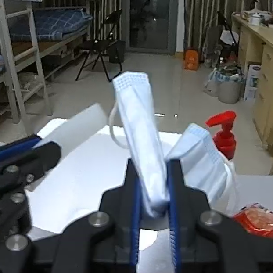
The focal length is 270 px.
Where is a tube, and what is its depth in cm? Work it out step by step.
Pixel: (87, 123)
Edges: (65, 120), (82, 142)
Size in the image = √((82 − 65)² + (142 − 120)²) = 28 px
True size ≈ 2.2 cm
Distance = focal length × true size / size in the image = 270 × 2.2 / 28 = 21.2 cm
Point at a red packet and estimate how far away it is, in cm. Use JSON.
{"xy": [261, 222], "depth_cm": 33.5}
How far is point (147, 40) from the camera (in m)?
3.95
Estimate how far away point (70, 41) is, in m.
3.28
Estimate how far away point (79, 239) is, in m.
0.07
